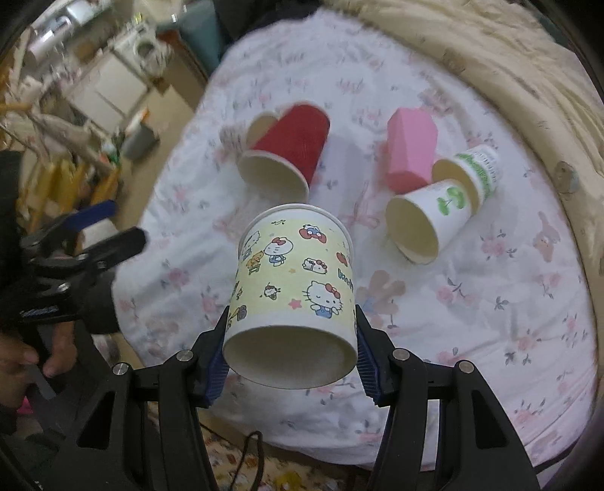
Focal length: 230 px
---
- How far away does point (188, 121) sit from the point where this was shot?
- 48.0 in
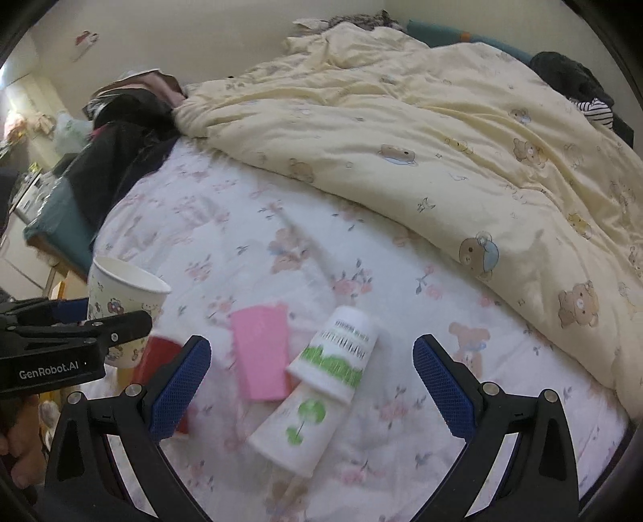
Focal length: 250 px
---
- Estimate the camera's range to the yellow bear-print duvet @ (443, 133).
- 12.6 in
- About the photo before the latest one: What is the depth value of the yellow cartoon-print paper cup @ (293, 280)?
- 3.3 in
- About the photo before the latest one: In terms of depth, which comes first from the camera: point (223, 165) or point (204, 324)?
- Point (204, 324)
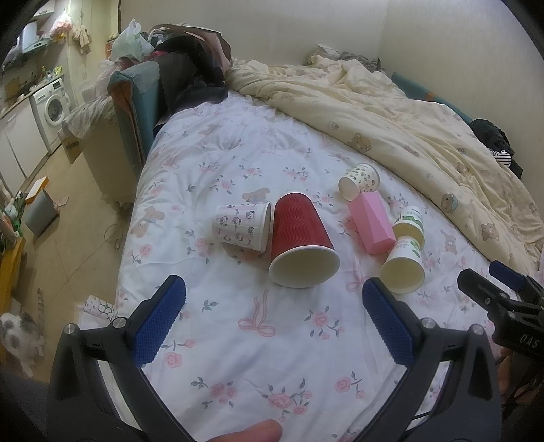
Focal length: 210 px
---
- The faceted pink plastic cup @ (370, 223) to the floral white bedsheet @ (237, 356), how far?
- 10.7 in
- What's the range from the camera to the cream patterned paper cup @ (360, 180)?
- 14.8 in
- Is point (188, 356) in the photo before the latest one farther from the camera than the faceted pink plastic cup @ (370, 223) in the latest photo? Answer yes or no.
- No
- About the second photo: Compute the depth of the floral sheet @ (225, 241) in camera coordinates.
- 15.1 in
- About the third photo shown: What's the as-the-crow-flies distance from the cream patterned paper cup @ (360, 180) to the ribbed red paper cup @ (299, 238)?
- 8.7 in
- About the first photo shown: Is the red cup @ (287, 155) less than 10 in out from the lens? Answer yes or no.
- Yes
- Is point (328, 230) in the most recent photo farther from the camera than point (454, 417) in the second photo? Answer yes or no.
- Yes
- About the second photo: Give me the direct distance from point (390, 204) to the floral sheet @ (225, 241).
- 10.2 in
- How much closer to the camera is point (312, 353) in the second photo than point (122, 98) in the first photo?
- 51.1 in
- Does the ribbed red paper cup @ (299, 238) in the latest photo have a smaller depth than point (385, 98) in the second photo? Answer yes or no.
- Yes
